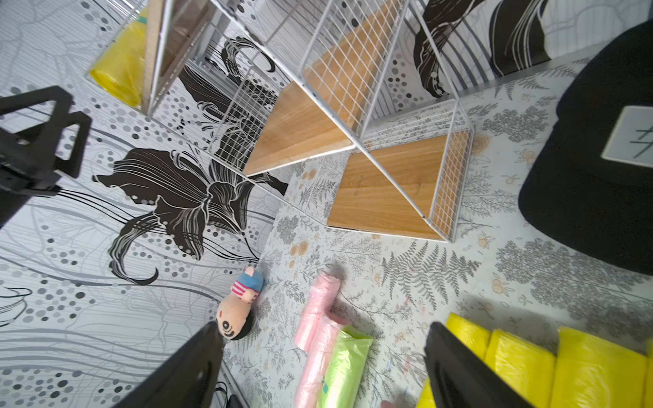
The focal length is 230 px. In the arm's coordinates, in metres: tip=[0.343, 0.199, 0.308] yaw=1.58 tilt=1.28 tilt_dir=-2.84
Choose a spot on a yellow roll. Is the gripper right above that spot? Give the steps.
Yellow roll: at (520, 361)
Going straight down, the gripper lands at: (504, 383)
Offset right in the picture ≈ 0.029 m
Offset up in the picture ≈ 0.013 m
Picture right, in the arm's axes = (cos(yaw), sin(yaw)) = (cos(1.58), sin(1.58)) = (-0.009, 1.000)
Picture up, in the arm's axes = (-sin(yaw), cos(yaw)) = (-1.000, -0.009)
Move = offset right × picture right + offset up × picture up = 0.029 × (-0.009, 1.000) + 0.013 × (-1.000, -0.009) = (-0.013, 0.029) m
Target = tip + move = (0.343, 0.199) + (-0.013, 0.029) = (0.330, 0.228) m
Distance to move = √((-0.013)² + 0.029²) = 0.032 m
Lined up (within 0.02 m)? 0.032 ≥ 0.02, so no
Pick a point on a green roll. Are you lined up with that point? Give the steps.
Green roll: at (345, 369)
Going straight down, the gripper lands at: (504, 383)
Offset right in the picture ≈ -0.193 m
Offset up in the picture ≈ 0.024 m
Picture right, in the arm's axes = (cos(yaw), sin(yaw)) = (cos(1.58), sin(1.58)) = (-0.009, 1.000)
Picture up, in the arm's axes = (-sin(yaw), cos(yaw)) = (-1.000, -0.009)
Move = offset right × picture right + offset up × picture up = -0.193 × (-0.009, 1.000) + 0.024 × (-1.000, -0.009) = (-0.022, -0.193) m
Target = tip + move = (0.343, 0.199) + (-0.022, -0.193) = (0.321, 0.006) m
Distance to move = √((-0.022)² + (-0.193)²) = 0.194 m
Lined up (within 0.02 m)? 0.194 ≥ 0.02, so no
